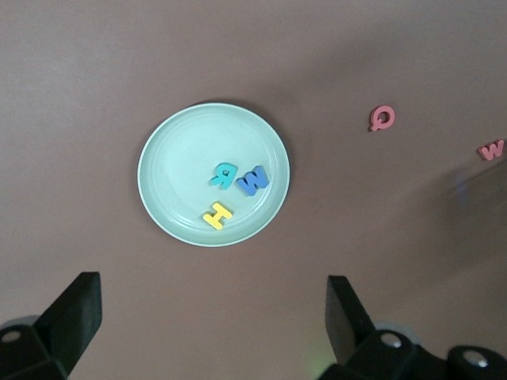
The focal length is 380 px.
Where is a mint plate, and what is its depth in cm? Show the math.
Location: (177, 177)
Edge pixels: (137, 174), (289, 174)
Size in the image = 289 − 137 = 152 px
True size ≈ 20.0 cm
Distance from the camera = focal length × true size ÷ size in the image = 380 × 20.0 ÷ 152 = 50.0 cm
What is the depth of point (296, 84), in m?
0.509
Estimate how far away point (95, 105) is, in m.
0.484
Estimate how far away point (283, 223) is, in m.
0.561
